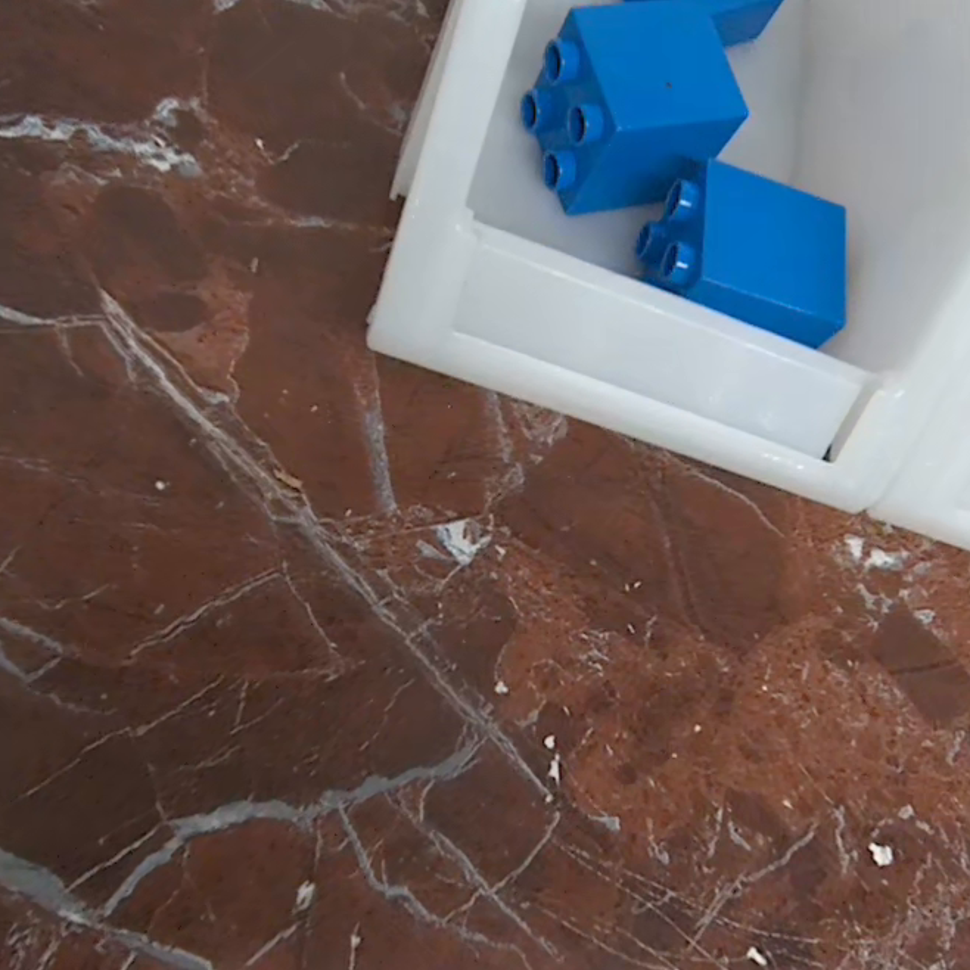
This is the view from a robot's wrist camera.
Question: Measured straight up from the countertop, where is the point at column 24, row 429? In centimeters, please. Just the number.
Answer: 0.0

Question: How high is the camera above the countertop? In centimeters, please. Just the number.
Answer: 20.6

